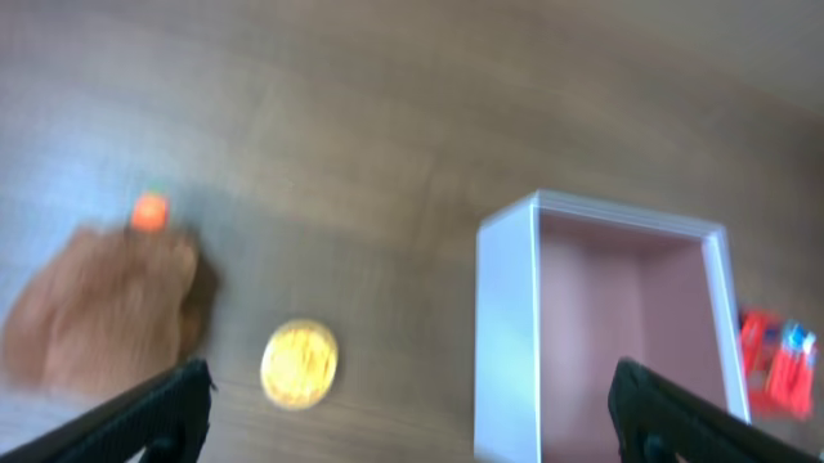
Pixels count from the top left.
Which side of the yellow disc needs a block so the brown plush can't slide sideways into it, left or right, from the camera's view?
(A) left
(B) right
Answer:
A
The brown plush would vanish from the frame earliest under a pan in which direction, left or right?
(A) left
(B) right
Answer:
B
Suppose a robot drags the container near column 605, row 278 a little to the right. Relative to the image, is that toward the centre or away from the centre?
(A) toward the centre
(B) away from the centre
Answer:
B
